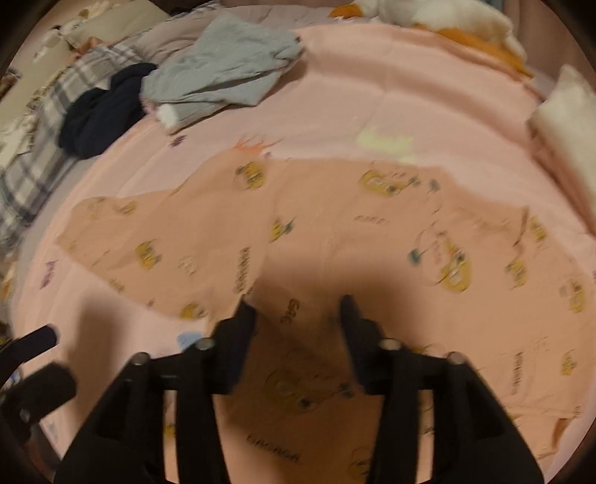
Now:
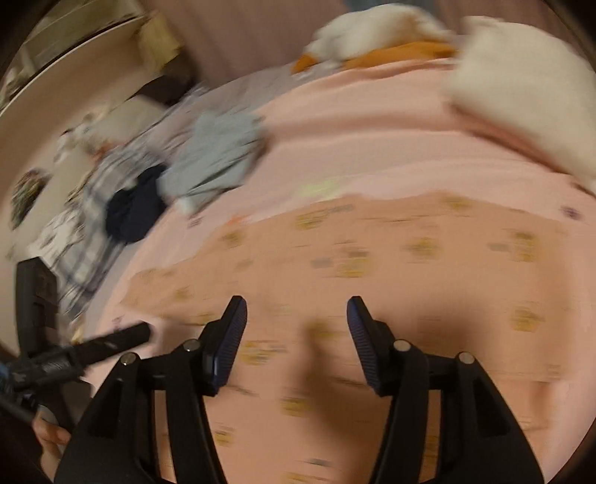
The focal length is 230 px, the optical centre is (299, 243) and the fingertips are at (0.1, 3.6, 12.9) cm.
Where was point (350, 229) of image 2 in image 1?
[437, 215]
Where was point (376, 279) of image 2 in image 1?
[470, 294]
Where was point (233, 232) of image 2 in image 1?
[245, 165]
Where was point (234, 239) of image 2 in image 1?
[247, 176]
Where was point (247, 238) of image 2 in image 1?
[269, 181]
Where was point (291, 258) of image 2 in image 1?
[351, 234]
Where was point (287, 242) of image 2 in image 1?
[342, 205]
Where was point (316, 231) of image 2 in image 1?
[388, 202]
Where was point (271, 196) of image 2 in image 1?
[306, 130]
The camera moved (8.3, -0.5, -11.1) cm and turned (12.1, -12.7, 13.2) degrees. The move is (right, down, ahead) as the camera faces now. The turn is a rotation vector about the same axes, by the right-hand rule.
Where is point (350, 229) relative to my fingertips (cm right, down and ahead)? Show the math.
Match in image 1: (437, 215)
Lens distortion: too large to triangulate
Depth by eye ~ 24.2 cm
Right of the camera = (x - centre x) * depth / focal length = (350 - 299) * 24.2 / 230 = 5.4 cm
Down from the camera = (y - centre y) * depth / focal length = (229 - 243) * 24.2 / 230 = -1.5 cm
Offset = (right, down, depth) - fingertips = (5.4, -1.5, 24.2) - (0.1, 3.6, 12.9) = (5.3, -5.1, 11.3) cm
If I closed now, would that point be between the fingertips? no
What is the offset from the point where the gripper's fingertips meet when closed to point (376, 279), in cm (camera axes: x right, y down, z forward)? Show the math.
Match in image 1: (470, 294)
Lens distortion: too large to triangulate
Depth by eye ~ 19.5 cm
Right of the camera ~ 6.9 cm
Down from the camera ~ 3.2 cm
Offset = (right, down, depth) - fingertips = (6.9, 3.2, 19.5) - (0.1, 3.6, 12.9) = (6.8, -0.4, 6.6) cm
If I closed now, would that point be between the fingertips? no
